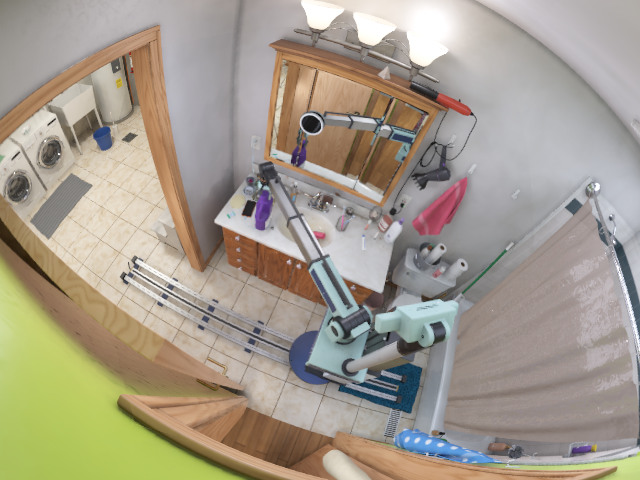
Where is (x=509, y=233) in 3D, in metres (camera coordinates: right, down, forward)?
(1.390, -0.048, 1.663)

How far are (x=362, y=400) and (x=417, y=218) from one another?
157.3cm

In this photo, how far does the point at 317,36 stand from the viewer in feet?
3.349

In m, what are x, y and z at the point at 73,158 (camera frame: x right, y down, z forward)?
(-3.459, -1.144, 2.585)

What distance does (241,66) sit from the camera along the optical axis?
1388 millimetres

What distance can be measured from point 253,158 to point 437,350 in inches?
92.26

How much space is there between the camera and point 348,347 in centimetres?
122.6

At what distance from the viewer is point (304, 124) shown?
145.8 cm

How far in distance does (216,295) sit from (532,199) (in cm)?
258.8

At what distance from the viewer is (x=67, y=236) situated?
2.129 m

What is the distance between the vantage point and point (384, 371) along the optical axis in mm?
2177

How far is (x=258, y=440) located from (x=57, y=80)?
2.419 metres

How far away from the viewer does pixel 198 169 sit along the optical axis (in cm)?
160.6

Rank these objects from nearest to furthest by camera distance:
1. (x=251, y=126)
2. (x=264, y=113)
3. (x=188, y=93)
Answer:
(x=188, y=93) → (x=264, y=113) → (x=251, y=126)

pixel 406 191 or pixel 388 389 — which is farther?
pixel 388 389

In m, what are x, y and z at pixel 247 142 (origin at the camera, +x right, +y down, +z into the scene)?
(-0.535, -0.719, 1.872)

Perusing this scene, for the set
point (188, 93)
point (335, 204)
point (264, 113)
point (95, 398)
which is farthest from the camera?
point (335, 204)

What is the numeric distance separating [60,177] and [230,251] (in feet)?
9.978

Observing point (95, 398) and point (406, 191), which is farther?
point (406, 191)

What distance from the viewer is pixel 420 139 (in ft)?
4.305

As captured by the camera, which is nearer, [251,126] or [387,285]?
[251,126]

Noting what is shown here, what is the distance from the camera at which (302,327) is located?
90.48 inches

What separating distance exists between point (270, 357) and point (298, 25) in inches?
90.68
